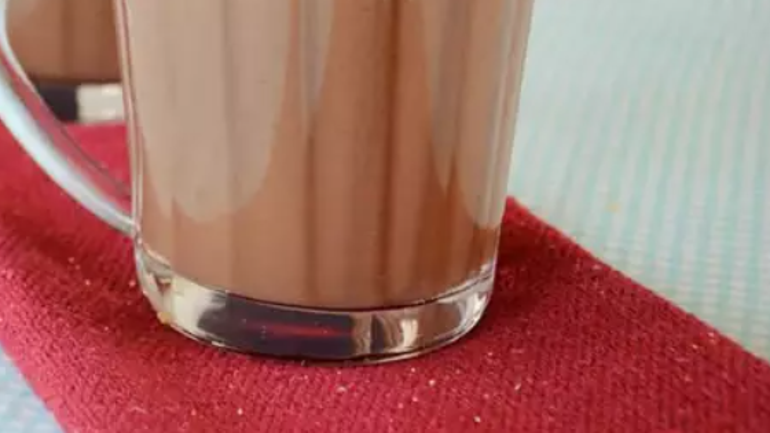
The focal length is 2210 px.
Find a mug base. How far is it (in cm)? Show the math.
Location: (312, 323)
Opposite edges: (153, 307), (472, 329)
Span in pixels = √((472 - 153)² + (329 - 307)²) = 320 px
Real span ≈ 5.4 cm
Distance = focal length · real span / span in pixels = 2210 · 5.4 / 320 = 37.3 cm
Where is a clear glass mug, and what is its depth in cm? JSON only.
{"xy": [301, 58], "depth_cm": 35.6}
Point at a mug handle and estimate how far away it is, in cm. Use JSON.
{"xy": [17, 81], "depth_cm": 41.0}
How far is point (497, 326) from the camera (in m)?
0.38
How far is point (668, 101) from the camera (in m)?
0.49
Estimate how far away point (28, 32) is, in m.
0.48
